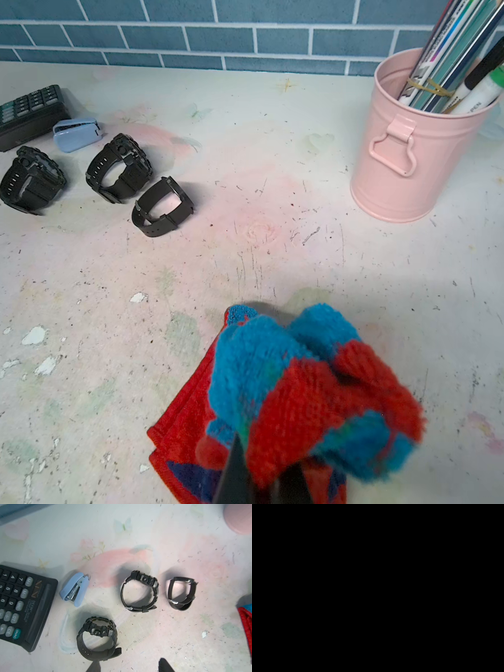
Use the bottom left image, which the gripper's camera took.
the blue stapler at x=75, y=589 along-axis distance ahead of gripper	14.7 centimeters.
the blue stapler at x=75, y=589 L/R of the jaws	Left.
